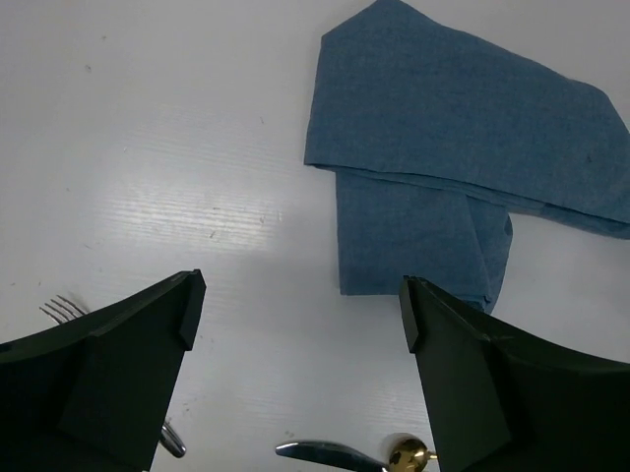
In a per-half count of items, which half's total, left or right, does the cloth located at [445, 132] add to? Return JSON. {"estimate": "right"}
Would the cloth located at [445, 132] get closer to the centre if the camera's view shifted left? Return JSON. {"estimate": "no"}
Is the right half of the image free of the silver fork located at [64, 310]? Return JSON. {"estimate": "yes"}
